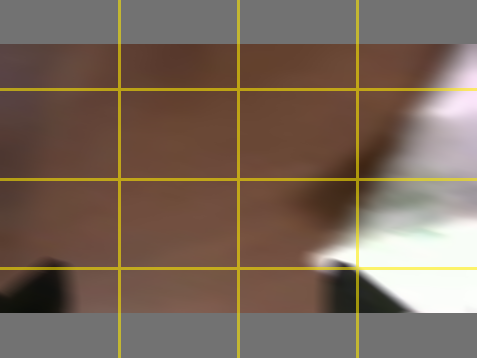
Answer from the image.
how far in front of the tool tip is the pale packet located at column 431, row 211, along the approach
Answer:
9.9 centimeters
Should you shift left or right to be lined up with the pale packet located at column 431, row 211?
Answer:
Right
